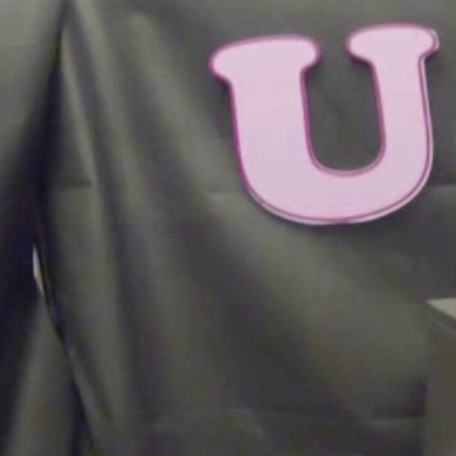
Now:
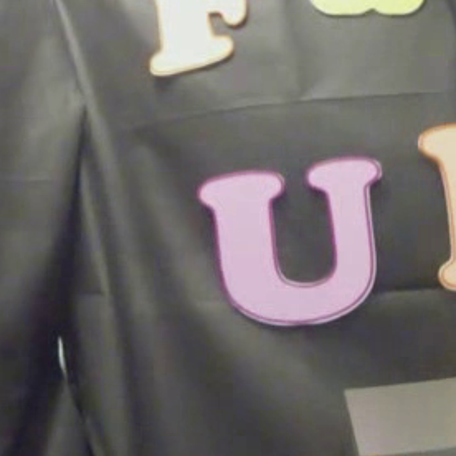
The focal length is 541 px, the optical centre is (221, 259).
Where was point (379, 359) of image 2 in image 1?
[433, 269]
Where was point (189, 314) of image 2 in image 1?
[198, 211]
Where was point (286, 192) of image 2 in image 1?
[322, 61]
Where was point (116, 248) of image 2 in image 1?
[104, 132]
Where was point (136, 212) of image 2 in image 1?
[130, 88]
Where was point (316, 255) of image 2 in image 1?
[359, 137]
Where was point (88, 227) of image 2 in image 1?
[70, 103]
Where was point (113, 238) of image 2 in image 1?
[100, 120]
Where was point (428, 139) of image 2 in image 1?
out of view
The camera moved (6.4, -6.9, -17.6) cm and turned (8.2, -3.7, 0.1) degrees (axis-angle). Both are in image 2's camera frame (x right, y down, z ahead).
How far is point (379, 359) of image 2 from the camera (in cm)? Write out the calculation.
Same point in image 1: (433, 269)
Lens distortion: too large to triangulate
Estimated depth ≈ 77.6 cm
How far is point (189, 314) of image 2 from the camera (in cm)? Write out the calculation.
Same point in image 1: (198, 211)
Lens distortion: too large to triangulate
Estimated depth ≈ 84.2 cm
